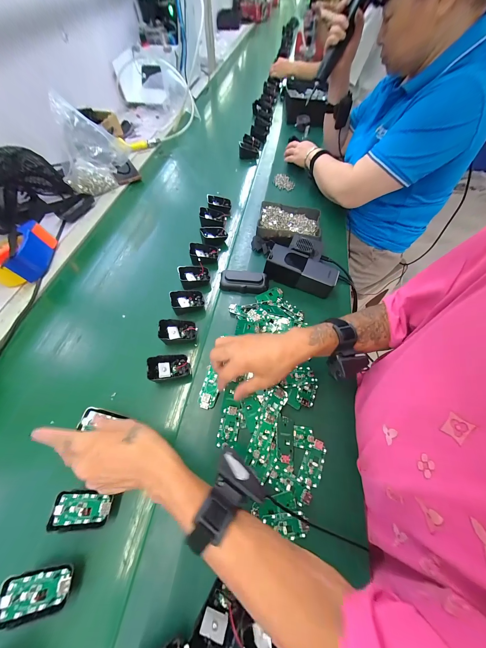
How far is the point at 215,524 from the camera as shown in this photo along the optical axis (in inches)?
8.54

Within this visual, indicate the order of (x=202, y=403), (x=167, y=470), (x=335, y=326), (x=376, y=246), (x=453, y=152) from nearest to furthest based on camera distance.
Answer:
(x=167, y=470) < (x=335, y=326) < (x=202, y=403) < (x=453, y=152) < (x=376, y=246)

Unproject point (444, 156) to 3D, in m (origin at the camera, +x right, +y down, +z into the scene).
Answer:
(0.447, -0.370, 0.483)

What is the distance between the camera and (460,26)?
43.9 cm

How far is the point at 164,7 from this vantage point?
3.165 ft

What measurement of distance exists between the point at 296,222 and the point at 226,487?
1.922 feet

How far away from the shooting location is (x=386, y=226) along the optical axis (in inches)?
25.76

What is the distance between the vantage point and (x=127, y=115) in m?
1.003

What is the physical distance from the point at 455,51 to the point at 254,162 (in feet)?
1.747

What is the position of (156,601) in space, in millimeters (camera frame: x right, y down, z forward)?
(-105, 336, 264)

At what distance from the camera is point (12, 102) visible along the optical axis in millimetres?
842

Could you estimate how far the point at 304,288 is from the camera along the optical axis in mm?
494

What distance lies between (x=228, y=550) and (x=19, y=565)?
0.480 m

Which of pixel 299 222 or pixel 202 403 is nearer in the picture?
pixel 202 403

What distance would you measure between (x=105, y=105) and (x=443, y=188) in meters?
1.315

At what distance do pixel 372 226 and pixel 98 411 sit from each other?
821 millimetres

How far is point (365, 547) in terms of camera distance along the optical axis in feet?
0.930

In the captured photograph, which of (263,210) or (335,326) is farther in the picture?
(263,210)

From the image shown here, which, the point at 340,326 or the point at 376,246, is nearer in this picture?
the point at 340,326

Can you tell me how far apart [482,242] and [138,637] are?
0.590 m

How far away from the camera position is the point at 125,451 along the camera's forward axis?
10.04 inches

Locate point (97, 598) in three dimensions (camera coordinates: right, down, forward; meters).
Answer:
(-0.200, 0.376, 0.299)

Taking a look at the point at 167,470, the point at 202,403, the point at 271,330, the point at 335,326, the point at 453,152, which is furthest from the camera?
the point at 453,152
